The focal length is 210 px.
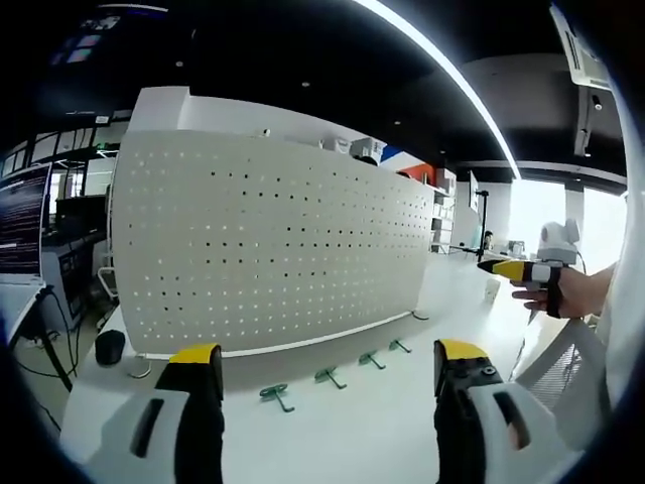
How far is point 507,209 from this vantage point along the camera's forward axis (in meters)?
3.796

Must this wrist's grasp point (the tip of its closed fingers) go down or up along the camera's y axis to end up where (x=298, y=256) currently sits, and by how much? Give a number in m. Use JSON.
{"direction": "up", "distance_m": 0.033}

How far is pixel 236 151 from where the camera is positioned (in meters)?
0.275

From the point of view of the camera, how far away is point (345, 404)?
0.808 ft

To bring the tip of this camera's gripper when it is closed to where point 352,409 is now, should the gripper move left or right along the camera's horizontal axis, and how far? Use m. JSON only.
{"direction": "right", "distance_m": 0.040}

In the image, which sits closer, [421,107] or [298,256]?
[298,256]

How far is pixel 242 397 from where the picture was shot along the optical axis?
0.233 meters

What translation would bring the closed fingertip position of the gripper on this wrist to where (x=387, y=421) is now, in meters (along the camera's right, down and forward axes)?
(0.087, 0.190, 0.085)

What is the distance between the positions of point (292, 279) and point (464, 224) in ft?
17.953

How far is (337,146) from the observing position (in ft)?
8.771

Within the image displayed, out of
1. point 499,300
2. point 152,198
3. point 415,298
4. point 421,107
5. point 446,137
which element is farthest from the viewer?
point 446,137

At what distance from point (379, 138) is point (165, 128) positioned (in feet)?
11.289

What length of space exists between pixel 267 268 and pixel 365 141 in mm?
3126

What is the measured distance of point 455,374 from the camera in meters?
0.064

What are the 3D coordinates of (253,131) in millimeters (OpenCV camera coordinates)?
(-973, -1537, 2452)

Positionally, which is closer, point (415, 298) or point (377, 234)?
point (377, 234)

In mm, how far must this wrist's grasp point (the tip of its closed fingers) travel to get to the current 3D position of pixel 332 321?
322

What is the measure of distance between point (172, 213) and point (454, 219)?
217.70 inches

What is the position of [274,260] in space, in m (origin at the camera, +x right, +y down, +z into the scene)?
(-0.083, 0.024, 0.340)

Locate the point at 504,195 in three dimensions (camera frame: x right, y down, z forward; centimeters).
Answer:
(449.8, -128.6, 385.4)

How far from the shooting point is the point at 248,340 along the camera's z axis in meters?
0.337

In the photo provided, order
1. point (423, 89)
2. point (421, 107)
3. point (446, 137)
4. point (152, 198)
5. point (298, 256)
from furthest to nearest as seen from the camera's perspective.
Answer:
point (446, 137)
point (421, 107)
point (423, 89)
point (298, 256)
point (152, 198)

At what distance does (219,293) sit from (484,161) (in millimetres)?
5757

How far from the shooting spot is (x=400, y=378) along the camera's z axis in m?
0.304

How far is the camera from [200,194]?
26.0cm

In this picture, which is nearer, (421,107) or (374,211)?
(374,211)

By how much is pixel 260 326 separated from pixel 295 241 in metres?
0.163
